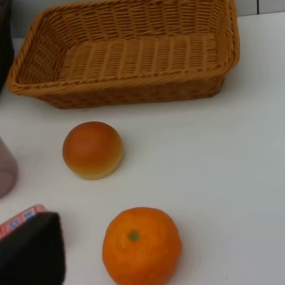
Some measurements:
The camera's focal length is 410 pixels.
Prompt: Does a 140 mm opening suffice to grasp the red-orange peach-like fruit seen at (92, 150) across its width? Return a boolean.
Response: True

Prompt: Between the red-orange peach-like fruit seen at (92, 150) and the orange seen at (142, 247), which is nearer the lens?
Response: orange

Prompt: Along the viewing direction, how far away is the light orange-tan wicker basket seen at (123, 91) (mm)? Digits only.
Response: 519

